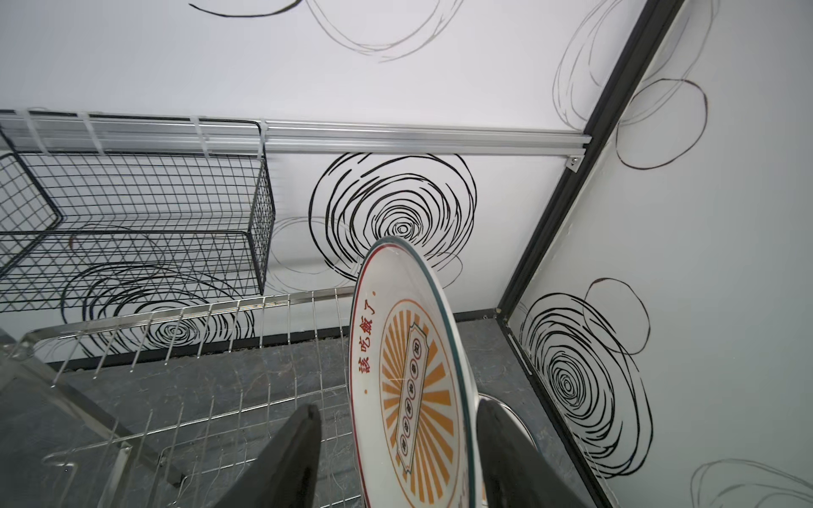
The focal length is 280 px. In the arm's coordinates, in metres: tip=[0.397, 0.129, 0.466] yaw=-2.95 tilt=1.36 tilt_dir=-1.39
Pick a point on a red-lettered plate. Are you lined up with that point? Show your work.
Red-lettered plate: at (413, 388)
Going straight down, the gripper lands: below the picture
Error right in the picture ≈ 0.015 m
Error up in the picture ≈ 0.041 m
Picture right, in the arm's axes = (cos(yaw), sin(yaw)) = (cos(-2.95), sin(-2.95)) = (-0.982, -0.190)
Picture up, in the arm's axes = (-sin(yaw), cos(yaw)) = (0.190, -0.982)
Move = error right × picture right + error up × picture up = 0.015 × (-0.982, -0.190) + 0.041 × (0.190, -0.982) = (-0.007, -0.043) m
Target = tip + move = (0.397, 0.129) + (-0.007, -0.043) = (0.390, 0.086) m
Distance to move = √((-0.007)² + (-0.043)²) = 0.044 m
Lined up (within 0.02 m)? 0.044 ≥ 0.02, so no
